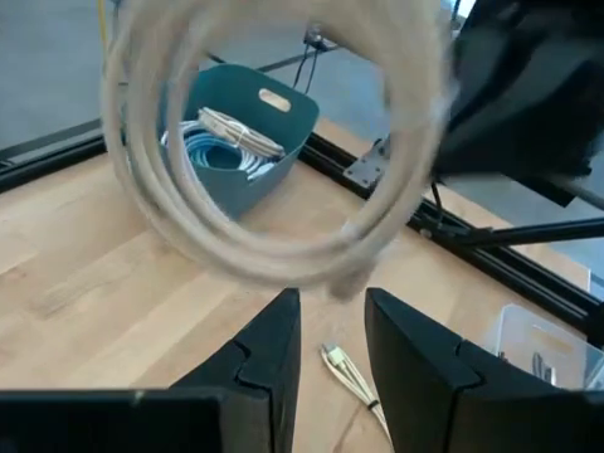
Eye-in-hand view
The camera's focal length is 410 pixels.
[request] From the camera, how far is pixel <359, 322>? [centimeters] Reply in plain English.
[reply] Its depth is about 50.6 centimeters.
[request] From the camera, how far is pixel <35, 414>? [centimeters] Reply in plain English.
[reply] Its depth is about 3.5 centimeters.
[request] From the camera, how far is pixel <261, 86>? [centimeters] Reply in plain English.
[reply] Its depth is about 67.1 centimeters.
